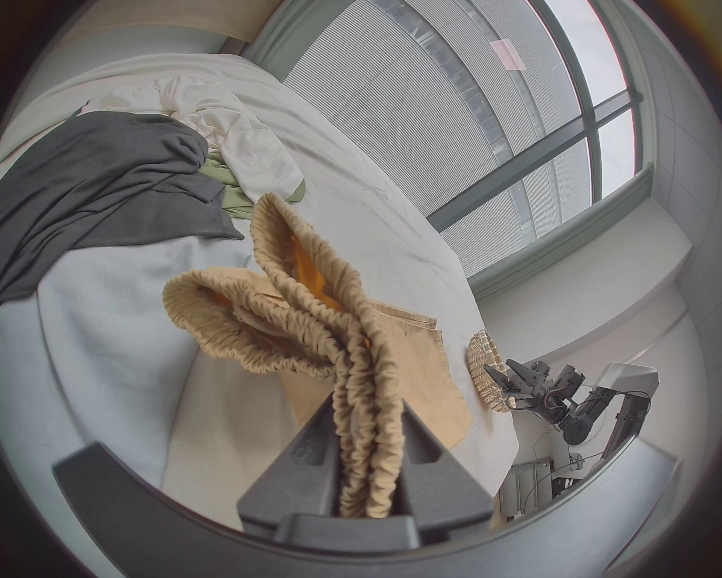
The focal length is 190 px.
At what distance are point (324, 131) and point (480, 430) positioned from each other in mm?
1062

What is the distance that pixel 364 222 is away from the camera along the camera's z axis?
427mm

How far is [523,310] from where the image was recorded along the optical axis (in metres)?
1.552

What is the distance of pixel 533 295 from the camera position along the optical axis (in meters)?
1.517

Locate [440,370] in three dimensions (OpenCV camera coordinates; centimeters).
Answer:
(15.8, 15.9, 34.8)

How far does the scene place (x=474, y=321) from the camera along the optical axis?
33.96 inches

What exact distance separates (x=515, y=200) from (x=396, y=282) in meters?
1.504

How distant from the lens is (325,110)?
80.6cm

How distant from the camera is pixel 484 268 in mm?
1597

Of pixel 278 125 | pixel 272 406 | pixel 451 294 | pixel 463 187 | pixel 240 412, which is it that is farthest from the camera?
pixel 463 187

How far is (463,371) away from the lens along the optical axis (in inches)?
18.21

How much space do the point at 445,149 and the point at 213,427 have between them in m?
1.468

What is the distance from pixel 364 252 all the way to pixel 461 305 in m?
0.609

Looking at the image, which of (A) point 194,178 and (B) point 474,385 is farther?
(B) point 474,385

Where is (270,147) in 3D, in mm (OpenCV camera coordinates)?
(-136, -215, 239)

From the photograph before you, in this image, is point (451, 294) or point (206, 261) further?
point (451, 294)

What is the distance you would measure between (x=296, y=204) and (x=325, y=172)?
18.8 cm

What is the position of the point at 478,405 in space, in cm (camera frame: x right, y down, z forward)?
(32.9, 32.0, 44.0)

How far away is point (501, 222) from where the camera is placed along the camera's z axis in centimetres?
133.5

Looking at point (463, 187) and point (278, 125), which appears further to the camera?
point (463, 187)

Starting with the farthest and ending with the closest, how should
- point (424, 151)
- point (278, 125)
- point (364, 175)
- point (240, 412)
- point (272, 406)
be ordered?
point (424, 151) > point (364, 175) > point (278, 125) > point (272, 406) > point (240, 412)

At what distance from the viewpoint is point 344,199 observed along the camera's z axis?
0.412m

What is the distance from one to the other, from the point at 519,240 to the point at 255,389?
2178 millimetres
